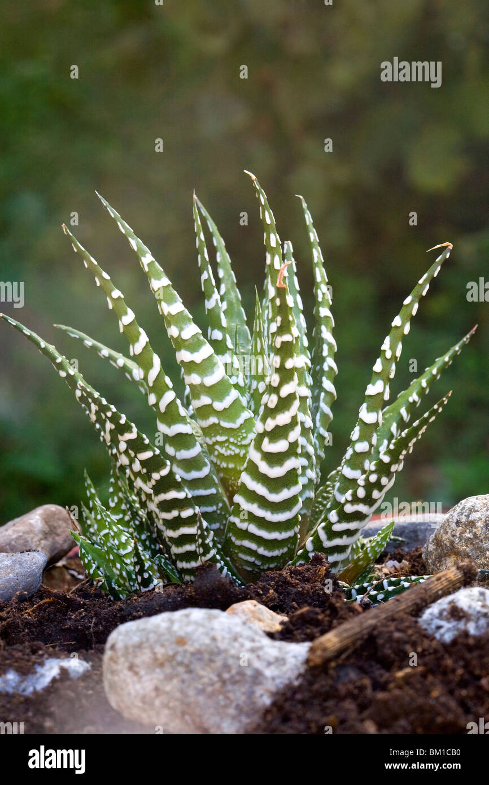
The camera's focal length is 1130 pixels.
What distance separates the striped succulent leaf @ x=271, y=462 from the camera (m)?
About 0.287 m.
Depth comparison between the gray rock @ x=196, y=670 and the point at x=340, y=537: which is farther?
It's the point at x=340, y=537.
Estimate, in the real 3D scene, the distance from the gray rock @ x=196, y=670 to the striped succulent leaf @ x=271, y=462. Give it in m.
0.067 m
